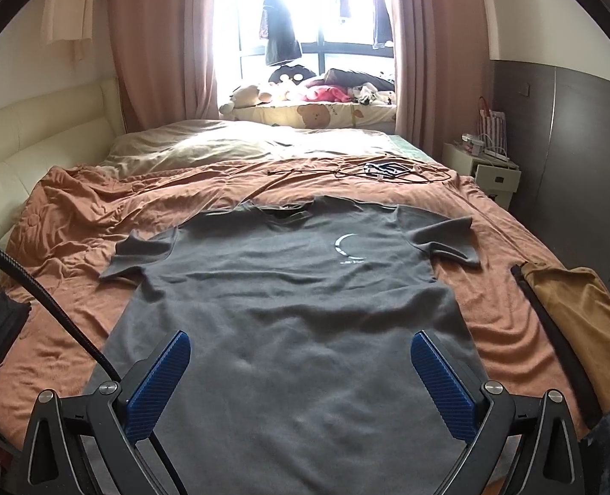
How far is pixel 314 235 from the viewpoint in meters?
0.58

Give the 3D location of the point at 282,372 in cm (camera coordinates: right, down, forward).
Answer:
(-2.7, 15.3, 30.2)

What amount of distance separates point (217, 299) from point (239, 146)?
871mm

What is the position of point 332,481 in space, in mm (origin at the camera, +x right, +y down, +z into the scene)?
(27, 225, 183)

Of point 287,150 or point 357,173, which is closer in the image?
point 357,173

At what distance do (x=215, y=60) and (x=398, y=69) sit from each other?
1.12m

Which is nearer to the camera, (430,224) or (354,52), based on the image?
(430,224)

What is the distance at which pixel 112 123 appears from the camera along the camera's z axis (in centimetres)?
133.0

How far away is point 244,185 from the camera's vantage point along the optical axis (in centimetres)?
80.2

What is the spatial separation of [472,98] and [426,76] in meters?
0.38

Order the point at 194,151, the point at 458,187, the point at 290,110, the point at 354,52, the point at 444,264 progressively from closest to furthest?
the point at 444,264 → the point at 458,187 → the point at 194,151 → the point at 290,110 → the point at 354,52

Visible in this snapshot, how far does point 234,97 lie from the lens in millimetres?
1496

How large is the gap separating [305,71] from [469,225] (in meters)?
1.99

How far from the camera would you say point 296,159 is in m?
1.00

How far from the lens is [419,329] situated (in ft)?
1.13

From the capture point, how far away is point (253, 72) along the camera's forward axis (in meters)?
2.12

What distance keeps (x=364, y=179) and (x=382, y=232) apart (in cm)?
30.3

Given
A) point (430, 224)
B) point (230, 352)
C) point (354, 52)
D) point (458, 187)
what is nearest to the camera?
point (230, 352)

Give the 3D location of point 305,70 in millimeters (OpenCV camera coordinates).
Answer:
(9, -1489, 1892)

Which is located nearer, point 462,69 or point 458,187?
point 458,187

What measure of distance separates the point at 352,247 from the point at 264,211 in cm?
23.6

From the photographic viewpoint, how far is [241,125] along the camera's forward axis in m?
1.31

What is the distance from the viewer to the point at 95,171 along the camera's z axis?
836 millimetres
